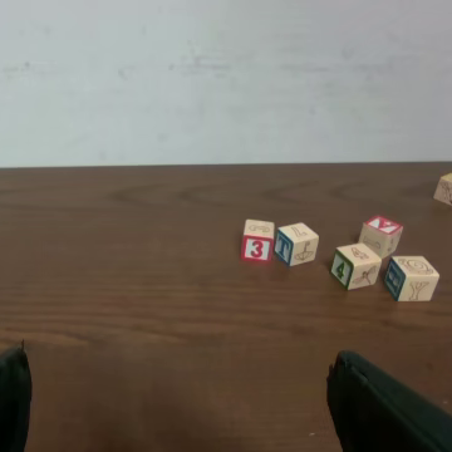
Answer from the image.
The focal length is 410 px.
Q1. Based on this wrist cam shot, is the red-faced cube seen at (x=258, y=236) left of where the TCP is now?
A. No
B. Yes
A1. A

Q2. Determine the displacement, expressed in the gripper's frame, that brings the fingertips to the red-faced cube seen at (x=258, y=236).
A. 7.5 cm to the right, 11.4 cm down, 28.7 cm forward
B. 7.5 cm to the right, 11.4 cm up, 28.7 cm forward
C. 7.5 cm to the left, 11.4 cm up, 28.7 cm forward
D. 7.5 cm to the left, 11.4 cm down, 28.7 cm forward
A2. A

